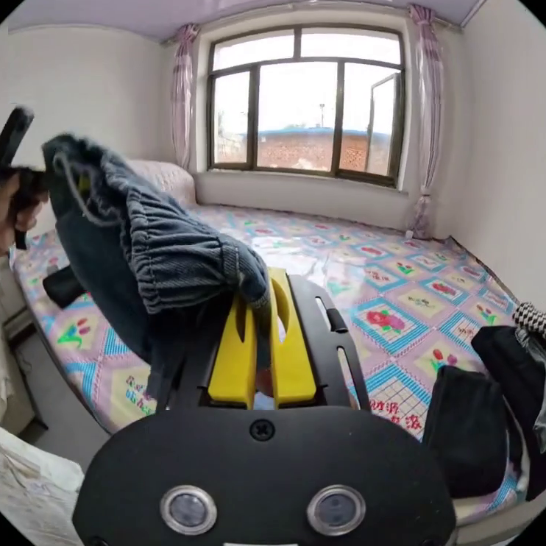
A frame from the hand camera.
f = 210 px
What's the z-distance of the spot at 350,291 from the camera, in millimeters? 785 millimeters
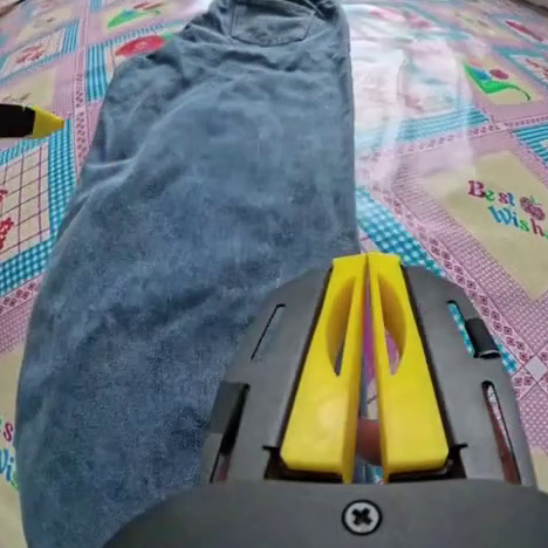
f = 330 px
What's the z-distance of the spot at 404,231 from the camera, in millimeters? 267 millimeters
